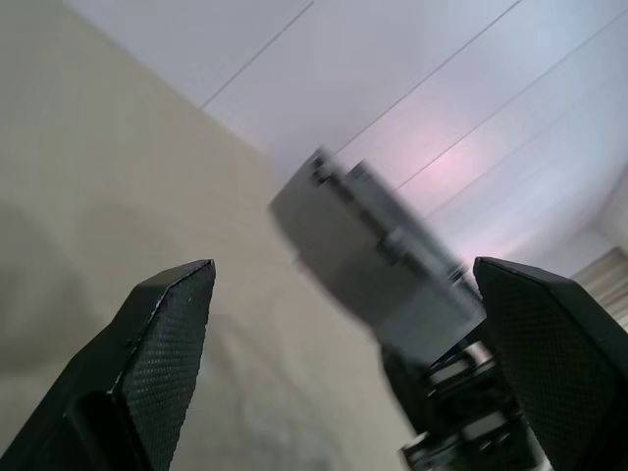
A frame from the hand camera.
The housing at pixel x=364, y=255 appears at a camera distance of 98mm.
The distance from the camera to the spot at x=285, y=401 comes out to 300mm.
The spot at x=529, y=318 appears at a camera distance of 77mm.
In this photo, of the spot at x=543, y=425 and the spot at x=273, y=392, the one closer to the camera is the spot at x=543, y=425.
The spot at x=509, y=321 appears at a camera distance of 86mm.
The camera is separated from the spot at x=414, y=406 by 166mm.
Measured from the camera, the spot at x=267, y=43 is 632mm away.
